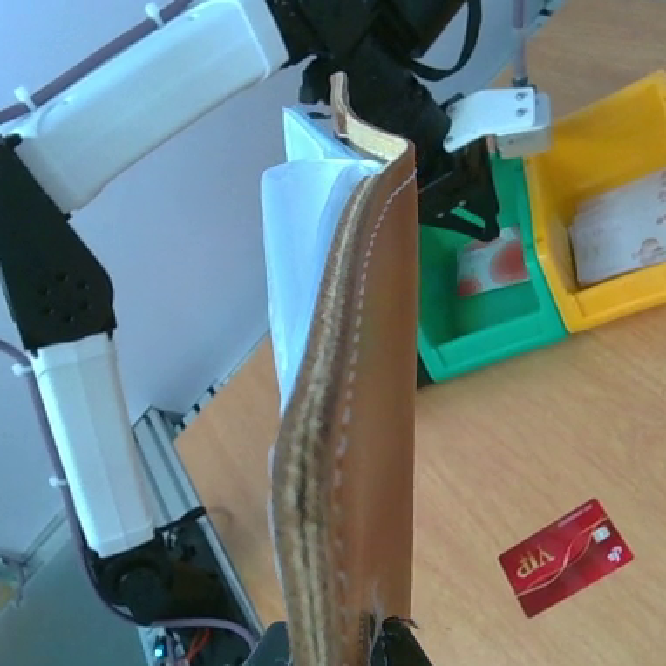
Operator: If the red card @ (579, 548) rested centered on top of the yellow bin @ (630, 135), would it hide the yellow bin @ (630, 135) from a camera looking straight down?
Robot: no
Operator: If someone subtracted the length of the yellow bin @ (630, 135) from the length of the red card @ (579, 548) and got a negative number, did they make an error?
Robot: no
